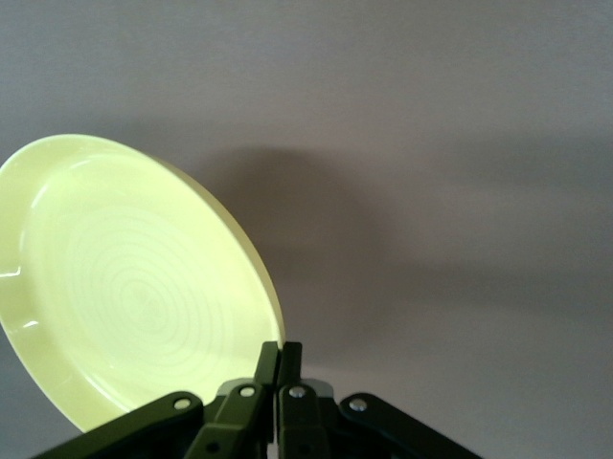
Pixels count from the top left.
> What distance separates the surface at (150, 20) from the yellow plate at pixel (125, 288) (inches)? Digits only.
7
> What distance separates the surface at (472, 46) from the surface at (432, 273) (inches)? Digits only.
6
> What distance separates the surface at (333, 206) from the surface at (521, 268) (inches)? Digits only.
6
